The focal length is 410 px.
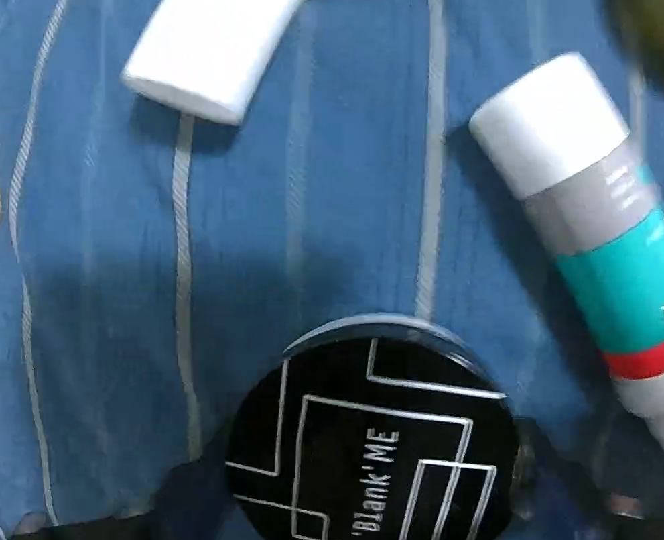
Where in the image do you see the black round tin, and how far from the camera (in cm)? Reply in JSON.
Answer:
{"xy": [369, 453], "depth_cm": 8.9}

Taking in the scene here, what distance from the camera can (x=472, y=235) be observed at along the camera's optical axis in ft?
0.300

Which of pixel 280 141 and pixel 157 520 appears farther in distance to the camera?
pixel 280 141

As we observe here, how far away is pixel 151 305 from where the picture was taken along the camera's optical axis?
0.099m

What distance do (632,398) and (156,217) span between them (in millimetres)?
134

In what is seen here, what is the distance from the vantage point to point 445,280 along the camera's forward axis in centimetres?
9.3

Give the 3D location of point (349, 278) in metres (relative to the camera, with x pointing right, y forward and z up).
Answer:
(0.004, 0.094, -0.002)

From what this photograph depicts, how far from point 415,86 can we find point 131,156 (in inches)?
2.87

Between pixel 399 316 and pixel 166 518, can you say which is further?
pixel 399 316

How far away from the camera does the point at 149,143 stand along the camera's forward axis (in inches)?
3.74

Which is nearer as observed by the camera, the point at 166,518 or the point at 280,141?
the point at 166,518

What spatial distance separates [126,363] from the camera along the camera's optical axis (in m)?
0.100

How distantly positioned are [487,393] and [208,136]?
90 millimetres

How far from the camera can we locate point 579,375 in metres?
0.093

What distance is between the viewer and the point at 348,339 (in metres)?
0.088

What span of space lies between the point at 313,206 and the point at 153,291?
1.80 inches

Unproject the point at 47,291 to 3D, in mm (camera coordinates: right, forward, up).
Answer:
(-85, 101, -4)

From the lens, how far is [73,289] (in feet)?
0.328
